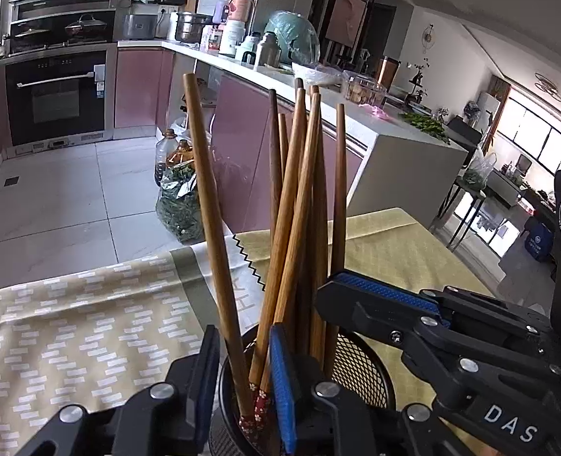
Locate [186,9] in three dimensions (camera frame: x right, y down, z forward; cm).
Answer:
(-71.5, -190.2, 199.4)

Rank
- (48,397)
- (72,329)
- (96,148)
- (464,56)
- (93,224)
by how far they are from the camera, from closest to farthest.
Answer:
1. (48,397)
2. (72,329)
3. (93,224)
4. (96,148)
5. (464,56)

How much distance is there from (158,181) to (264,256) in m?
1.532

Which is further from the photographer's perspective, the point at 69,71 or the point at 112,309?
the point at 69,71

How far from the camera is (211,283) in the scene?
27.7 cm

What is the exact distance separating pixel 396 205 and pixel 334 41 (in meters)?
3.182

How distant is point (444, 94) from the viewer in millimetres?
4617

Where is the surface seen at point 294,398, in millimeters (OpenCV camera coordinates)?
(5, 46, 73)

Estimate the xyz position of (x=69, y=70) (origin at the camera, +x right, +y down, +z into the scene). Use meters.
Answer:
(-1.381, -1.136, 1.484)

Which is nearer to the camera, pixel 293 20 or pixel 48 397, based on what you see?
pixel 48 397

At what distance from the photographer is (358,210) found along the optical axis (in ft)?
2.494

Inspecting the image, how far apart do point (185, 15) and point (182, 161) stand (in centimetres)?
107.1

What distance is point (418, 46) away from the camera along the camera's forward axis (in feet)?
12.323

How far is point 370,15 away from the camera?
3174mm

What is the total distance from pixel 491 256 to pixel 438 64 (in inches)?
129.01

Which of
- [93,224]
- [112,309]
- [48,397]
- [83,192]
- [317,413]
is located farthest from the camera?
[83,192]

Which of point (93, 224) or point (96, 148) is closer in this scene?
point (93, 224)

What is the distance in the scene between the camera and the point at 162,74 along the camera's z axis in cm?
190.8

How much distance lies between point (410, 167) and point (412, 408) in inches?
31.86

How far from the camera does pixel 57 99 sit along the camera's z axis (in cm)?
155.6

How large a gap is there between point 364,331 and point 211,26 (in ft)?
6.427

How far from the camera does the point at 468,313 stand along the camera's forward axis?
4.66 inches

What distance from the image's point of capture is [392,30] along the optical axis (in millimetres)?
3515
